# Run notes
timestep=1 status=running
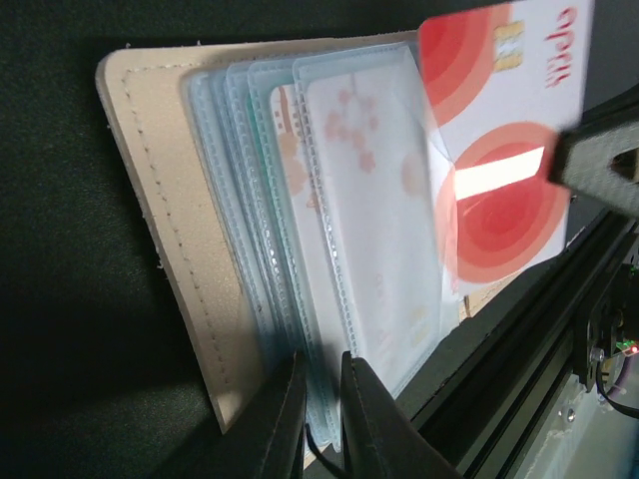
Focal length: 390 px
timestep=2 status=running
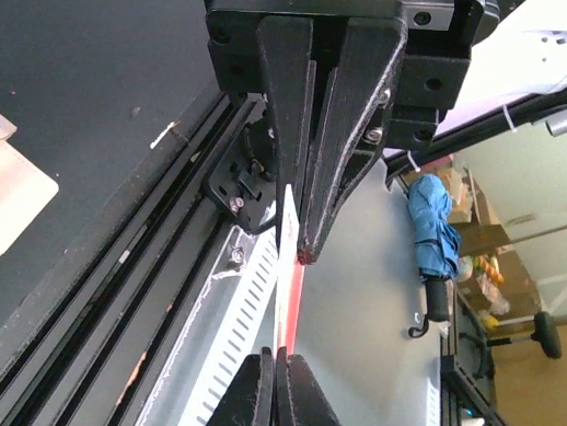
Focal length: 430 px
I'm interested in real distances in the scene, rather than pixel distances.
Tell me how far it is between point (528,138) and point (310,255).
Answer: 324.5 centimetres
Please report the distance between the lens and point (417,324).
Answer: 66.2 centimetres
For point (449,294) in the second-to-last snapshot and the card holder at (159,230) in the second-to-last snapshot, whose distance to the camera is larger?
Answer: Point (449,294) in the second-to-last snapshot
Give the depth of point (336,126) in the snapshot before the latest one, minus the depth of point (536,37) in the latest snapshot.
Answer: -29.4 centimetres
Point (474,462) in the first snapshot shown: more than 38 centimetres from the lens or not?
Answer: No
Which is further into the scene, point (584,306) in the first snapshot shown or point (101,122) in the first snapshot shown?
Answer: Point (584,306) in the first snapshot shown
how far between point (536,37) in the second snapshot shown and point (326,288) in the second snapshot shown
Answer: 31.5 centimetres
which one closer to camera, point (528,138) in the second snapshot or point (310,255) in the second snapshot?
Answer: Point (310,255) in the second snapshot
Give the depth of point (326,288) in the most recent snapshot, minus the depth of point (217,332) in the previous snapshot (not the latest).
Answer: 41.4 centimetres
